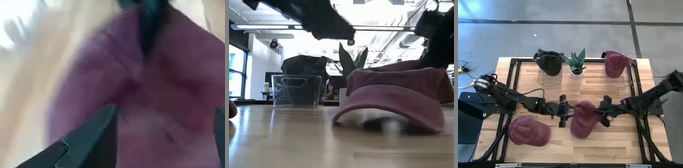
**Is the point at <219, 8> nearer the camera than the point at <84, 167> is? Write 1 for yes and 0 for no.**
0

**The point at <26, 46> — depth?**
41.9 centimeters

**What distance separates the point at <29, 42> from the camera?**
42.2 centimeters

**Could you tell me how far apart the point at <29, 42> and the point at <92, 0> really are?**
12.3 centimeters

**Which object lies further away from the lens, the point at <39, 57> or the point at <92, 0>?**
the point at <92, 0>

